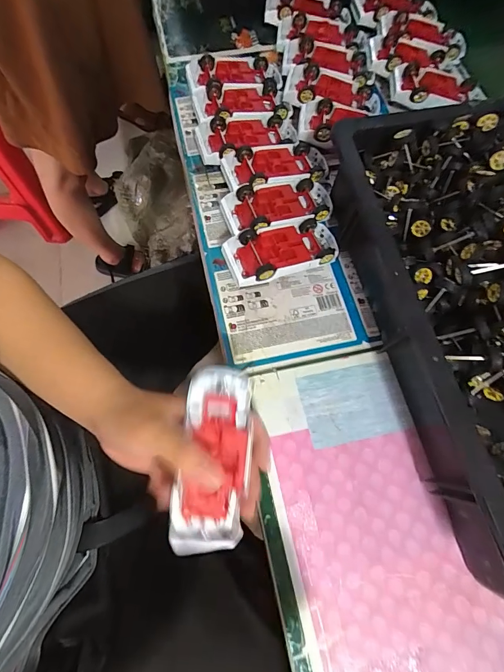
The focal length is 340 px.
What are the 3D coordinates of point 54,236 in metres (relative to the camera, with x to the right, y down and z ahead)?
(-0.687, -0.347, 1.109)

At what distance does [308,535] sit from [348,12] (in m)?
0.712

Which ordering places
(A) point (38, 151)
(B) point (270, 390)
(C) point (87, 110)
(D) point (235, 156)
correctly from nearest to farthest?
(B) point (270, 390) → (D) point (235, 156) → (C) point (87, 110) → (A) point (38, 151)

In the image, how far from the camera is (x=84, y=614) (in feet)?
1.072

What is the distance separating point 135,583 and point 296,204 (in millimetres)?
466

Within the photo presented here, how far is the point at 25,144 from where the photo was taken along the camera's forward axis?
24.70 inches

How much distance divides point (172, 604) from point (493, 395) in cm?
39.4

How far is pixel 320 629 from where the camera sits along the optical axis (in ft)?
0.970

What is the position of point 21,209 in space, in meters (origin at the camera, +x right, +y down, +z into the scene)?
(-0.725, -0.399, 0.992)

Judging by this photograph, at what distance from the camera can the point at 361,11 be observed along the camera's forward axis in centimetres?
51.0

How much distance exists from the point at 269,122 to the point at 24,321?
37.0cm

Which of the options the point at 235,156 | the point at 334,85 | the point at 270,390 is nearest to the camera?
the point at 270,390

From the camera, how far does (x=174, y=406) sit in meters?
0.273

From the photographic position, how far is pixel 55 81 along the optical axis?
498 millimetres

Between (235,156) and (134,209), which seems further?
(134,209)

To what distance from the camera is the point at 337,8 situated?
515 millimetres

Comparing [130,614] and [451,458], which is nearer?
[451,458]

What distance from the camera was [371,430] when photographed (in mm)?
348

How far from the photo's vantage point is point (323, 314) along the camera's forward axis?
38.2cm

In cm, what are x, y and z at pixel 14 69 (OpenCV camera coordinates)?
(-37.0, -41.5, 47.9)

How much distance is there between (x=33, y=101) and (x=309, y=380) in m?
0.636

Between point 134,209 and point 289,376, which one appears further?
point 134,209

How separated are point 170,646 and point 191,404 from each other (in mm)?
282
